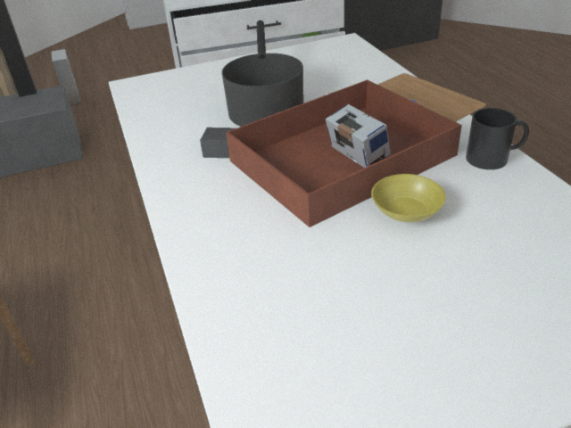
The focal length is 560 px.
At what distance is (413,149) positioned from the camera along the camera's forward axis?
44.16 inches

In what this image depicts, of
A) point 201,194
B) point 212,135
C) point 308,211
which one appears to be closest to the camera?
point 308,211

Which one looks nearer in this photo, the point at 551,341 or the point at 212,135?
the point at 551,341

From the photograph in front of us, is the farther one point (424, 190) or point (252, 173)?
point (252, 173)

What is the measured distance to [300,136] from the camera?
1.319 metres

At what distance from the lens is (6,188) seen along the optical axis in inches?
102.40

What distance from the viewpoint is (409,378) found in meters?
0.782

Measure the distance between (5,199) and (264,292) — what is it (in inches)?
79.78

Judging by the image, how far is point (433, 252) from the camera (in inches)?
38.69

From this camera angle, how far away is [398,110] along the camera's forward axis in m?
1.319

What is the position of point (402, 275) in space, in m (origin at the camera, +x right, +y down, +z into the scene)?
(0.197, 0.103, 0.944)

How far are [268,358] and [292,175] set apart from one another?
475 mm

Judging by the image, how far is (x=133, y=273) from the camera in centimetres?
209.4

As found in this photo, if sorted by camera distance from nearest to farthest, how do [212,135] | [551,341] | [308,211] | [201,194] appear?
[551,341], [308,211], [201,194], [212,135]

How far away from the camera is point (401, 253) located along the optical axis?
0.986 m

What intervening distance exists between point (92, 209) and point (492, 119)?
1.789 meters

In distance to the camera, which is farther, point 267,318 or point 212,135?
point 212,135

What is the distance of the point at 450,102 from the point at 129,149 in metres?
0.801

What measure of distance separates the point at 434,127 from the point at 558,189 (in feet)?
0.948

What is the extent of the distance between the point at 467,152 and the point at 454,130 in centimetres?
6.0

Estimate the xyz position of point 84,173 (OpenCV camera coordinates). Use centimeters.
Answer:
(-95.6, -19.3, 266.6)

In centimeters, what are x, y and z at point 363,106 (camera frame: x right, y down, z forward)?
(19.6, -27.0, 141.0)

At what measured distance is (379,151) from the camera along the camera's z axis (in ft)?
3.879
